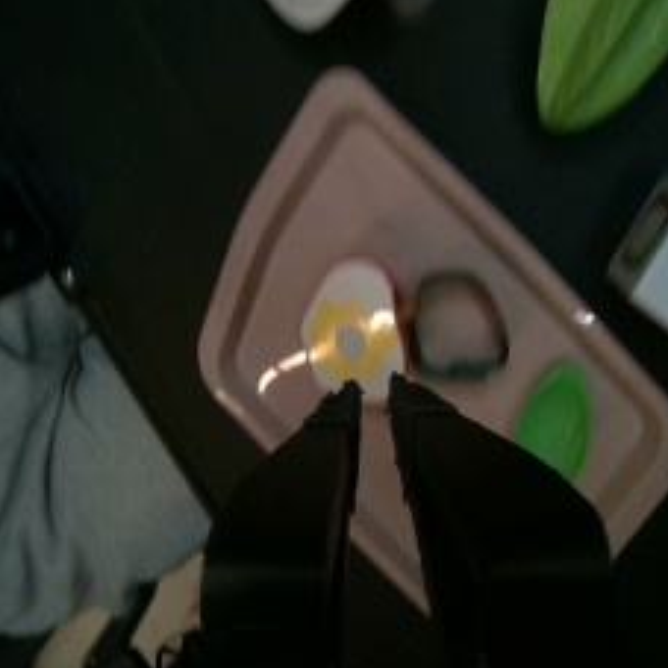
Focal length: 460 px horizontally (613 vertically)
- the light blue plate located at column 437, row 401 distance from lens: No light blue plate visible.
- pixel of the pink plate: column 313, row 195
